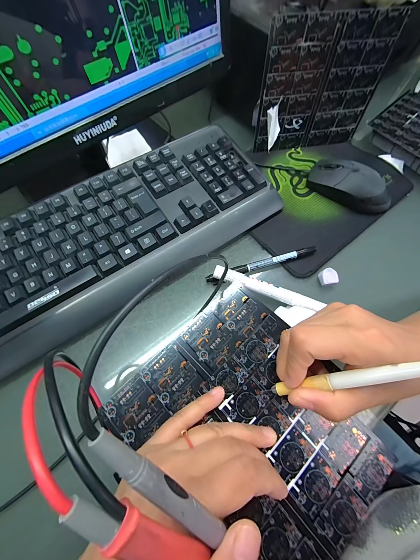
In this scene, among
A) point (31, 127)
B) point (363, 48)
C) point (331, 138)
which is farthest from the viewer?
point (331, 138)

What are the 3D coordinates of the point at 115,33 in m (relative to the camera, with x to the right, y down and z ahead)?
(-0.095, -0.248, 0.224)

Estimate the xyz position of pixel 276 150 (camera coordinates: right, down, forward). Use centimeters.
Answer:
(10.9, -21.0, 36.1)

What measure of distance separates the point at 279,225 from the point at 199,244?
0.381 feet

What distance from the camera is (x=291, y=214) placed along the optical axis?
31.1 centimetres

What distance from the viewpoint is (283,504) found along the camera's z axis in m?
0.162

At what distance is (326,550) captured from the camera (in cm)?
15.3

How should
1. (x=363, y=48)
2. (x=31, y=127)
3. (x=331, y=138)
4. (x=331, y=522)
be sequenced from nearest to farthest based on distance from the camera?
(x=331, y=522)
(x=31, y=127)
(x=363, y=48)
(x=331, y=138)

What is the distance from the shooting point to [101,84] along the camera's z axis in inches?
9.54

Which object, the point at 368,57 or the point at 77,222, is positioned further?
the point at 368,57

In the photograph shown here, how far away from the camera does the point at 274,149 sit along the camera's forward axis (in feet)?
1.182

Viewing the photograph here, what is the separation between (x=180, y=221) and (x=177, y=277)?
0.068 m

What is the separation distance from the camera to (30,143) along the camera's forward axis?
0.236m

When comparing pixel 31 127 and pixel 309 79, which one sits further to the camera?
pixel 309 79

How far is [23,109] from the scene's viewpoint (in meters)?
0.216

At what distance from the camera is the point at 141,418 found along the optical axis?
18.2 cm

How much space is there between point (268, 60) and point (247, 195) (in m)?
0.155

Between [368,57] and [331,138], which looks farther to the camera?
[331,138]

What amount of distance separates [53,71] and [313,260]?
1.101ft

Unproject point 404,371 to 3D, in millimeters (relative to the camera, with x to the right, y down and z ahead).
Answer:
(115, 54, 132)

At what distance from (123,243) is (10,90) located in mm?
163

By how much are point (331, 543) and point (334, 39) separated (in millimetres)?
481

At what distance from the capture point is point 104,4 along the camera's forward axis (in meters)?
0.207
